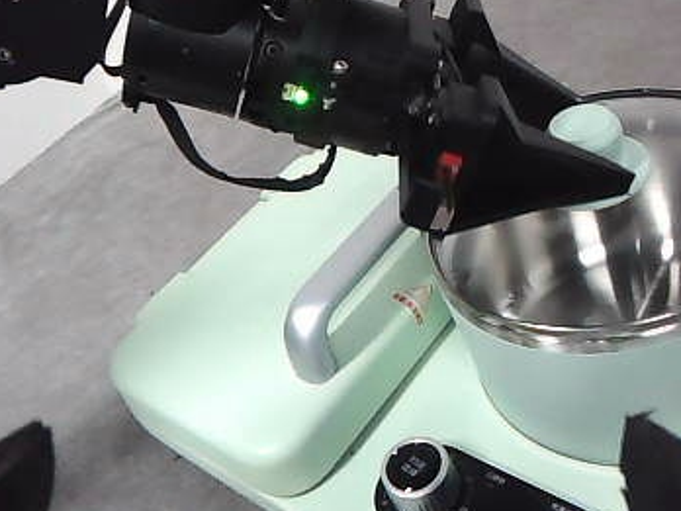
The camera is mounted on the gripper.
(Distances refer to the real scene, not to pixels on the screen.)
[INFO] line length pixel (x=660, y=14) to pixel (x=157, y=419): 52.9 centimetres
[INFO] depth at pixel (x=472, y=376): 46.1 centimetres
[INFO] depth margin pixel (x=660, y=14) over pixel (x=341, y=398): 29.3 centimetres
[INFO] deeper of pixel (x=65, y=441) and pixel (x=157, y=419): pixel (x=65, y=441)
